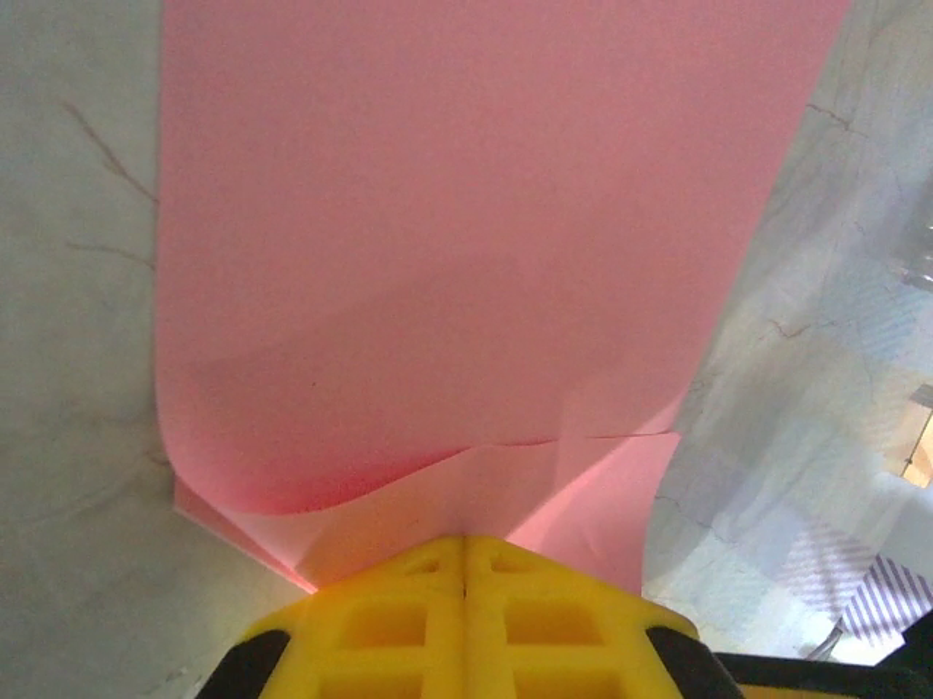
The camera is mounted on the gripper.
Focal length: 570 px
How big is the gap between the gripper tips and the pink paper seen at (x=455, y=224)? Answer in cm. Tell me briefly.
Distance is 5.6 cm.
